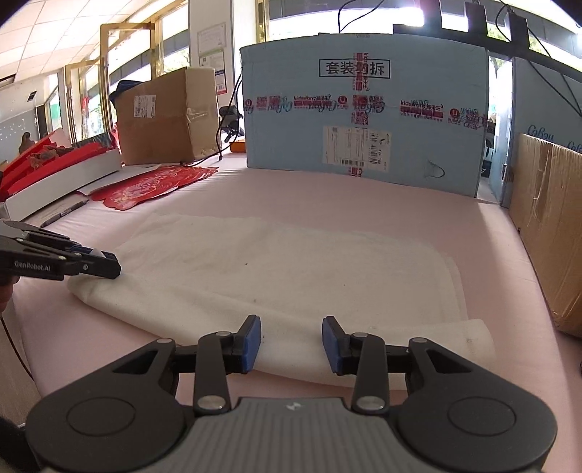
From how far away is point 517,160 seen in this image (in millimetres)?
310

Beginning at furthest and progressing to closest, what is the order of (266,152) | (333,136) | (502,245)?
(266,152) → (333,136) → (502,245)

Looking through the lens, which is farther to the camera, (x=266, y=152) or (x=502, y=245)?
(x=266, y=152)

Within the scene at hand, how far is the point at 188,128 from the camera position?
64.1cm

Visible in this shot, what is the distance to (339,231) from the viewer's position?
291 millimetres

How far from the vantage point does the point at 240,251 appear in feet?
0.83

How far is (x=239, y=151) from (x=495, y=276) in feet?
2.40

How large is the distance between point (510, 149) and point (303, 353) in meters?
0.46

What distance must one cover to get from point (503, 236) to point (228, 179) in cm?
47.5

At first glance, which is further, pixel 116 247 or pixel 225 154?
pixel 225 154

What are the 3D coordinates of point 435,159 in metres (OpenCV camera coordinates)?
(0.245, -0.170, 0.396)

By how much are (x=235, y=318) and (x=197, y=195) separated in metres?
0.33

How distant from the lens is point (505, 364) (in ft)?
0.42

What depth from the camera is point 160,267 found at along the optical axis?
0.780 ft

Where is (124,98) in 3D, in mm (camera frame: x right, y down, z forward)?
(-575, -553, 682)

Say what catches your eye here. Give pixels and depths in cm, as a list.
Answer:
- pen (65, 212): 42.9 cm
- tall blue carton (364, 119): 42.1 cm

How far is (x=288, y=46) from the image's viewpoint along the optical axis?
0.40m

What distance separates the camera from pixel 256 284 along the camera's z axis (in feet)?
0.69
